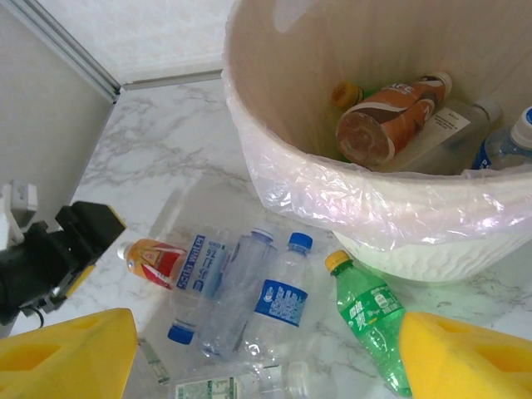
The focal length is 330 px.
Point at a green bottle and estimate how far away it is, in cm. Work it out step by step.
Position in the image: (370, 309)
Edges: (355, 335), (401, 305)
Size in pixels = sqrt((401 - 355)^2 + (335 - 305)^2) = 55 px
True size: about 5.8 cm
Distance from the camera = focal length * true size / size in pixels = 330 * 5.8 / 55 = 34.8 cm
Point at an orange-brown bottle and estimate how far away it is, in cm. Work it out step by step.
Position in the image: (377, 128)
Edges: (381, 89), (410, 139)
Size in pixels = sqrt((410 - 381)^2 + (139 - 89)^2) = 58 px
True size: about 5.3 cm
Distance from the camera = focal length * true size / size in pixels = 330 * 5.3 / 58 = 30.2 cm
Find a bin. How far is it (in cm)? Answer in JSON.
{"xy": [421, 228], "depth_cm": 14.3}
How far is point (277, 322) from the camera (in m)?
0.373
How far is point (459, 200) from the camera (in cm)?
13.0
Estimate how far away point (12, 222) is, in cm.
28.0
